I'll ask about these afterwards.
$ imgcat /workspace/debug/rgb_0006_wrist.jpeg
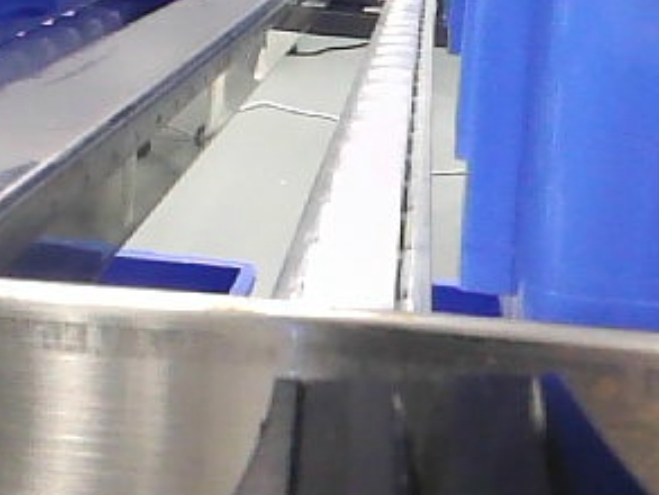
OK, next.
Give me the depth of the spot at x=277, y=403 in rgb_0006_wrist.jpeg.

10.5 centimetres

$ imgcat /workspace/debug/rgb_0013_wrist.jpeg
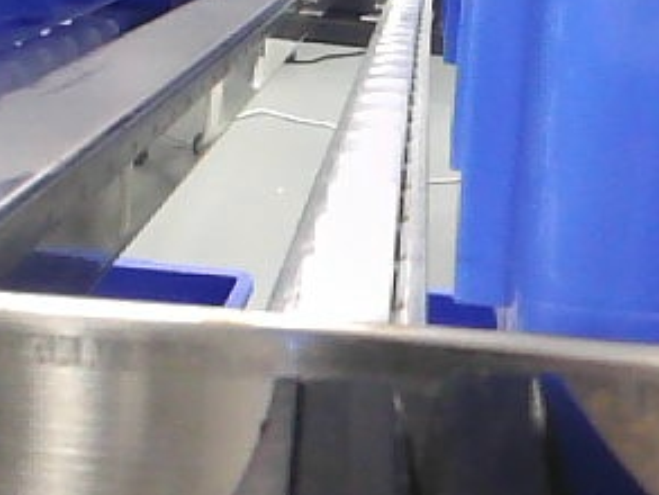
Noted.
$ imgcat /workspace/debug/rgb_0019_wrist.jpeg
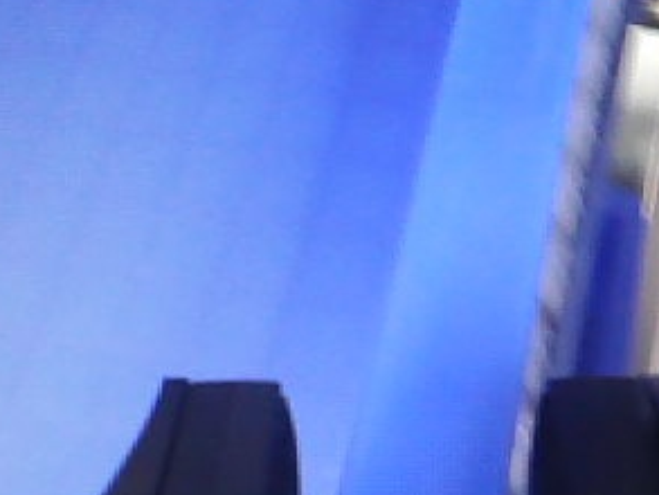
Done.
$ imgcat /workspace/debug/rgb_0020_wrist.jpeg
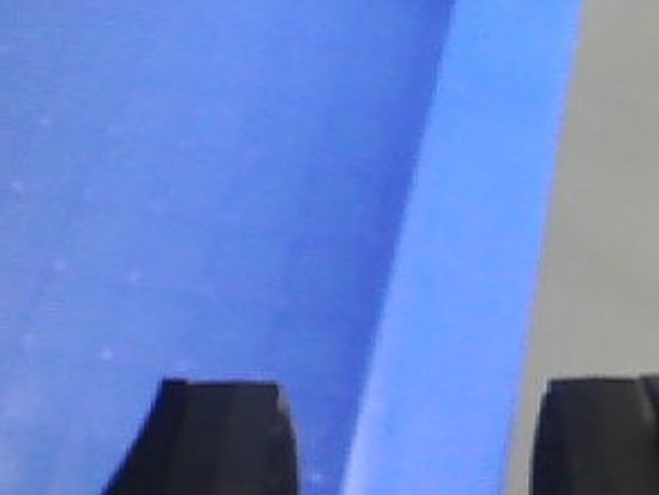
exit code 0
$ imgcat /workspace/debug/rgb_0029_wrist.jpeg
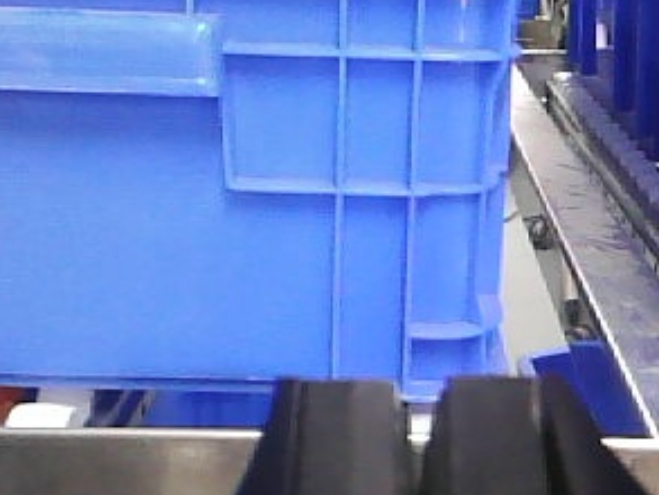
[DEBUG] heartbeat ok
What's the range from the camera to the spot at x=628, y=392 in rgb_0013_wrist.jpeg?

19.6 centimetres

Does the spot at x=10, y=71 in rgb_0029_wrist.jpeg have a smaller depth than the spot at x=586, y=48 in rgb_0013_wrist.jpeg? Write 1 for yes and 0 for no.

0

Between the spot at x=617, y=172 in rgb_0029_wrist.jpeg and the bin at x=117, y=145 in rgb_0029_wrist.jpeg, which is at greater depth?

the spot at x=617, y=172 in rgb_0029_wrist.jpeg

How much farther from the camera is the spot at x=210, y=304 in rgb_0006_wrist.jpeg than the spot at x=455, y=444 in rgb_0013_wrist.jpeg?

9.9 centimetres

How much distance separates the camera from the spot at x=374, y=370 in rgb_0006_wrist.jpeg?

19.8 centimetres

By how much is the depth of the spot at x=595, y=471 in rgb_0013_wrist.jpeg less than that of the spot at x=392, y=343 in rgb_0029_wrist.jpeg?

32.7 centimetres

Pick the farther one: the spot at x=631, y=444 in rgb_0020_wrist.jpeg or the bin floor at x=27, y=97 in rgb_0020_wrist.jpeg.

the bin floor at x=27, y=97 in rgb_0020_wrist.jpeg

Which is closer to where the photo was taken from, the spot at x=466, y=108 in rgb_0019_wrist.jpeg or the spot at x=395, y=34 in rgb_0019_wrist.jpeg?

the spot at x=466, y=108 in rgb_0019_wrist.jpeg

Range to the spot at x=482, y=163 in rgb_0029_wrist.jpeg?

39.7 centimetres

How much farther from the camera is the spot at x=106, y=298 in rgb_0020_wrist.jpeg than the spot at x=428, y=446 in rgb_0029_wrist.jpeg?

18.8 centimetres

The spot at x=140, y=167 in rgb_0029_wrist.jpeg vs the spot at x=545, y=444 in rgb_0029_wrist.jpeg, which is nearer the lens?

the spot at x=545, y=444 in rgb_0029_wrist.jpeg

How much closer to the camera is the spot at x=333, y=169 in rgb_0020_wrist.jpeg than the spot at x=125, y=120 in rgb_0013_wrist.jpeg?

5.5 centimetres

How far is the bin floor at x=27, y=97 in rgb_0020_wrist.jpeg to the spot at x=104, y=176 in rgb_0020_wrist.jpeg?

3.5 centimetres

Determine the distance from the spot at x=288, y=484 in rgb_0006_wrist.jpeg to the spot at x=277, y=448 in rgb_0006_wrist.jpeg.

0.6 centimetres

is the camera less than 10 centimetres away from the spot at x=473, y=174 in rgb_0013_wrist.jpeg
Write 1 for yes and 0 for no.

0

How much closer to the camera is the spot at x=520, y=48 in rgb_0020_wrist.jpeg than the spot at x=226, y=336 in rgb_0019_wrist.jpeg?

14.7 centimetres

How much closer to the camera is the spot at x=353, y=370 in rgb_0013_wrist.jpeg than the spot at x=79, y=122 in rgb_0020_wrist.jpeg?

12.0 centimetres

